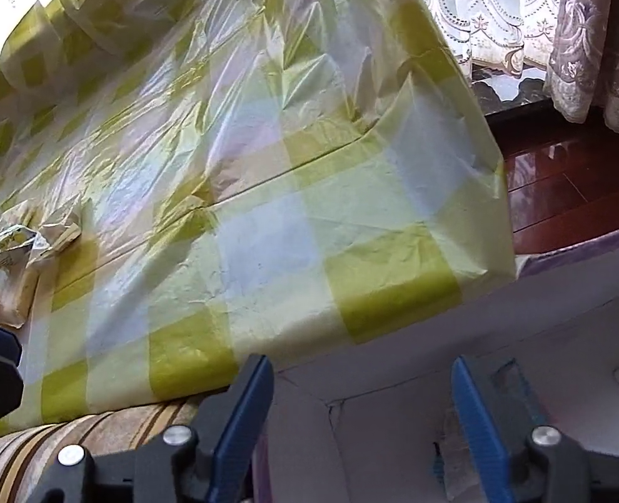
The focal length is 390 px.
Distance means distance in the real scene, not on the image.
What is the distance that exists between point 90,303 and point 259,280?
140 millimetres

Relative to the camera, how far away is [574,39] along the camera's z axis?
0.66 m

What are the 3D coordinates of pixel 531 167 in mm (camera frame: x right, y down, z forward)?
(618, -244, 937)

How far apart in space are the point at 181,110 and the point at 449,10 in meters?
0.78

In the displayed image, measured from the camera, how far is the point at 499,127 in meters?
1.00

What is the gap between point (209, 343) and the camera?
0.19 metres

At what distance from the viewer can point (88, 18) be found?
48.8cm

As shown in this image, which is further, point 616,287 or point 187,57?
point 187,57

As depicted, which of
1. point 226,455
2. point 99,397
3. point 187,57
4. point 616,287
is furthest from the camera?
point 187,57

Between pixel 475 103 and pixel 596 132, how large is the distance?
3.717ft

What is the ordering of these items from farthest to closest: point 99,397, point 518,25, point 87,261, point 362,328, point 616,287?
point 518,25, point 87,261, point 616,287, point 99,397, point 362,328

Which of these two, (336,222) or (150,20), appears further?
(150,20)

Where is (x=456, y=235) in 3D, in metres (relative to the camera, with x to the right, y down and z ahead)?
(0.072, -0.008, 0.178)

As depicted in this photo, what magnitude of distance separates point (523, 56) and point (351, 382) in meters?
1.09

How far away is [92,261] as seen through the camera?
0.884 feet

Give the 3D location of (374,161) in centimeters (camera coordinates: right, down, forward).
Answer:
(3.7, -5.4, 22.2)

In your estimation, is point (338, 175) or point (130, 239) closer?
point (338, 175)

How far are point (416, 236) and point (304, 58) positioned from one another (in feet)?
0.62

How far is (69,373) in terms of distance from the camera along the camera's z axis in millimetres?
217

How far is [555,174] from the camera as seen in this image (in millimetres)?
900

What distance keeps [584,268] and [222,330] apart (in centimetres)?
21.3

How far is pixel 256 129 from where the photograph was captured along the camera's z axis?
279 millimetres

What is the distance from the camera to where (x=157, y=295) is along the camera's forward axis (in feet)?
0.74
